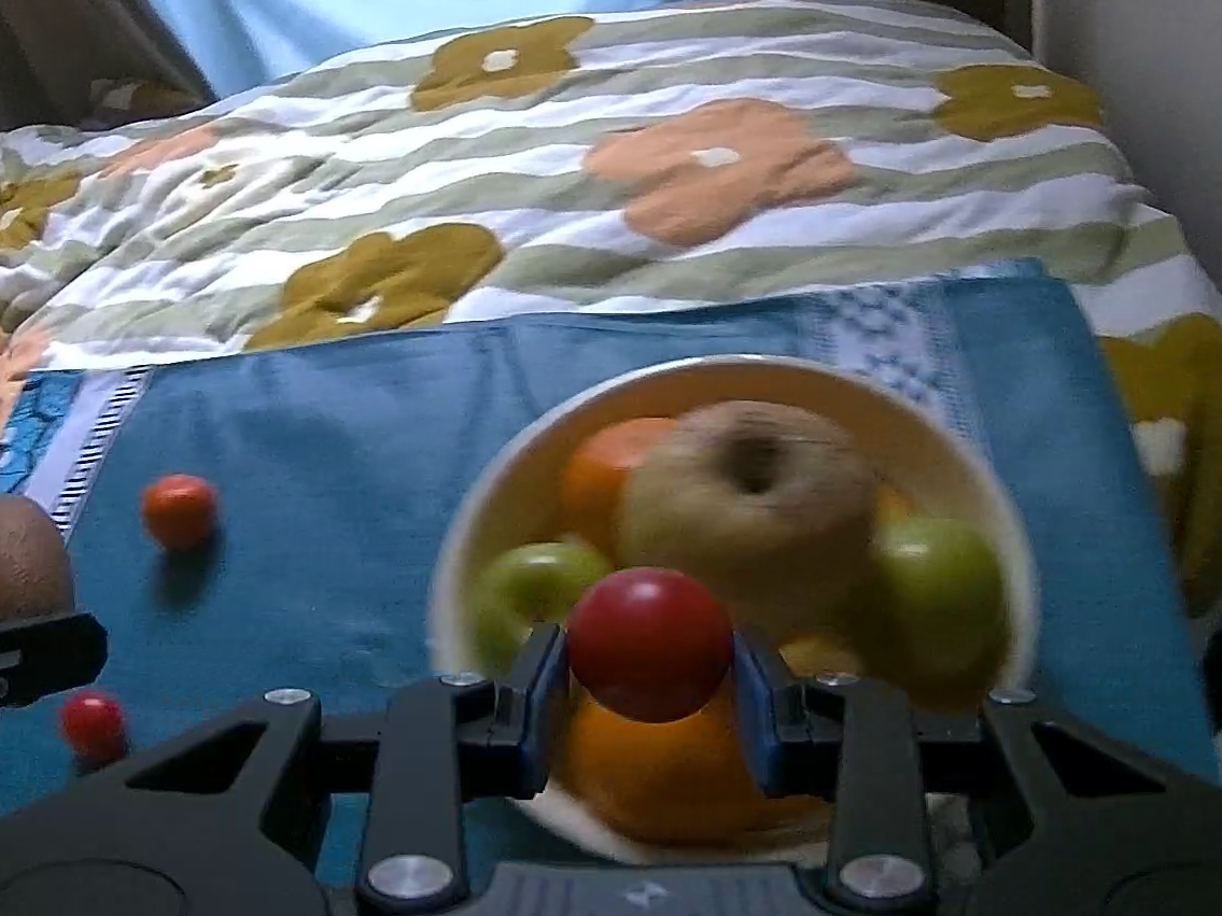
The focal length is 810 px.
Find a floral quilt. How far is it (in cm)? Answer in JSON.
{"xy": [754, 144], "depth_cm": 83.8}
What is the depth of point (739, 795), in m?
0.200
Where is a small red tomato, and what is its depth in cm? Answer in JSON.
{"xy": [646, 635], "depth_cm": 13.0}
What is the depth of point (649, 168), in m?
0.827
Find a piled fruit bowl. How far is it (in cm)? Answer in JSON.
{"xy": [796, 504], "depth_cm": 20.2}
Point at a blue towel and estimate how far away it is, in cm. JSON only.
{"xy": [341, 455], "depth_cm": 36.3}
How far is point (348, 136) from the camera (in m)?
1.036
